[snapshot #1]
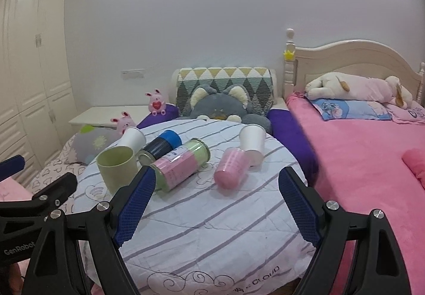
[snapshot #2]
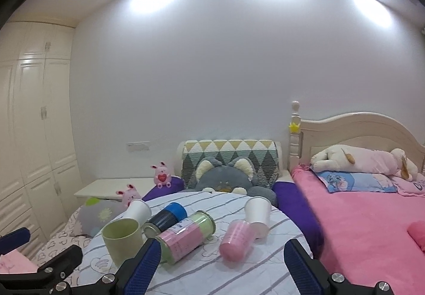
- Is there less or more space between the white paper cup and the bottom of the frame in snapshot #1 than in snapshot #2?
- more
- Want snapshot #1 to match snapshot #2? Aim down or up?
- up
